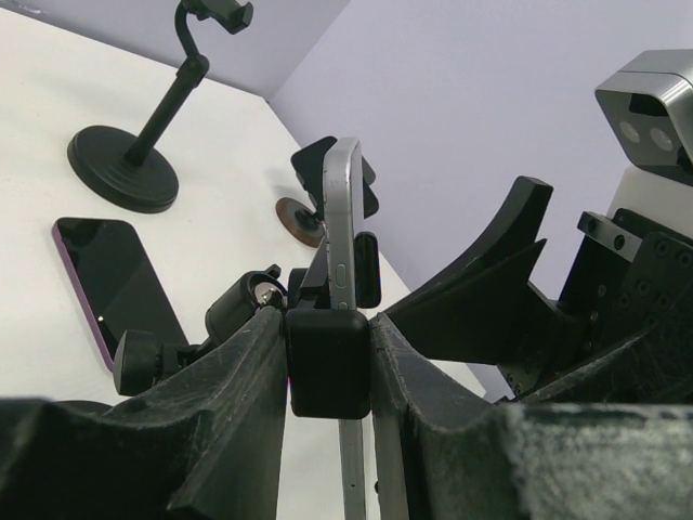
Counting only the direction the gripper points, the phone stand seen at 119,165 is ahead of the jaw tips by 290 millimetres.
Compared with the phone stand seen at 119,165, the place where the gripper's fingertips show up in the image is lower.
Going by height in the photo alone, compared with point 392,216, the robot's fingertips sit lower.
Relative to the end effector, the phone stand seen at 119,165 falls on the left.
